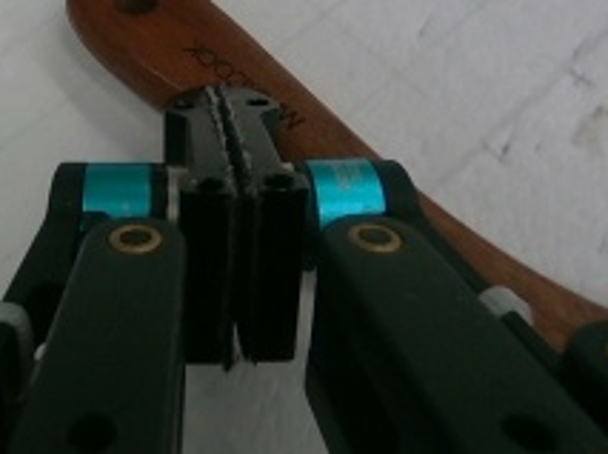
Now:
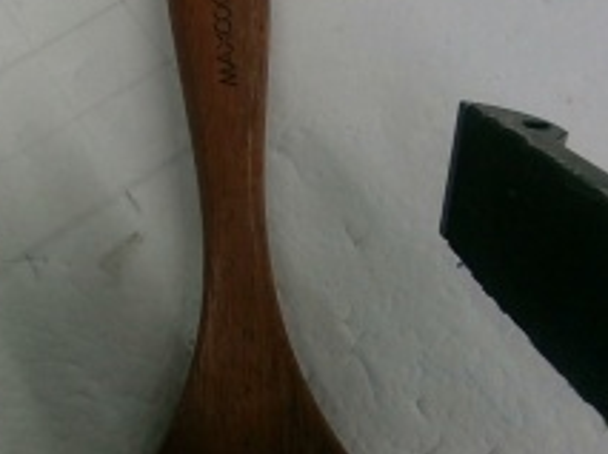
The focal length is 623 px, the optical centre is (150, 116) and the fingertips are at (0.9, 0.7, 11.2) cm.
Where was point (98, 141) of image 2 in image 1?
[512, 25]
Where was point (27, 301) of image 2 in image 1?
[503, 188]
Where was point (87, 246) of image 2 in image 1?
[548, 127]
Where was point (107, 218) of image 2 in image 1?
[557, 97]
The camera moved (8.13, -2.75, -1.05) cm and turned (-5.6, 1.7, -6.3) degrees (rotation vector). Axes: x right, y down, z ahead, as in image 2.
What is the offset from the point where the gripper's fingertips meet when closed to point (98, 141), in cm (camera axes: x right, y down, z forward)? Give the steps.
In image 1: (512, 25)
Lens distortion: small
Without the rotation = (512, 25) rotated by (5.6, -1.7, 6.3) degrees = (504, 4)
Disparity in x = 504 - 98 = 406 px
Pixels from centre = 504 - 150 = 354 px
Depth = (focal length * move right - pixels from centre * move ahead) / disparity = (623 * 8.13 - 354 * (-1.05)) / 406 = (5064.99 - (-371.7)) / 406 = 5436.69 / 406 = 13.4 cm
Right of the camera = (x - centre x) * depth / focal length = (98 - 150) * 13.4 / 623 = -1.1 cm
Down from the camera = (y - centre y) * depth / focal length = (141 - 116) * 13.4 / 623 = 0.5 cm
From the fingertips = (right, down, depth) - fingertips = (-1.1, 0.5, 13.4) - (0.9, 0.7, 11.2) = (-2.0, -0.2, 2.2) cm
Is that point where the fingertips would close? no
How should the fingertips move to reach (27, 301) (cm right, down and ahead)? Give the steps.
In image 1: (503, 188)
Lens distortion: small
Without the rotation = (503, 188) rotated by (5.6, -1.7, 6.3) degrees = (469, 163)
Disparity in x = 469 - 27 = 442 px
Pixels from centre = 469 - 150 = 319 px
Depth = (focal length * move right - pixels from centre * move ahead) / disparity = (623 * 8.13 - 319 * (-1.05)) / 442 = (5064.99 - (-334.95)) / 442 = 5399.94 / 442 = 12.2 cm
Right of the camera = (x - centre x) * depth / focal length = (27 - 150) * 12.2 / 623 = -2.4 cm
Down from the camera = (y - centre y) * depth / focal length = (301 - 116) * 12.2 / 623 = 3.6 cm
From the fingertips = (right, down, depth) - fingertips = (-2.4, 3.6, 12.2) - (0.9, 0.7, 11.2) = (-3.3, 2.9, 1.0) cm
Is that point where the fingertips would close? no
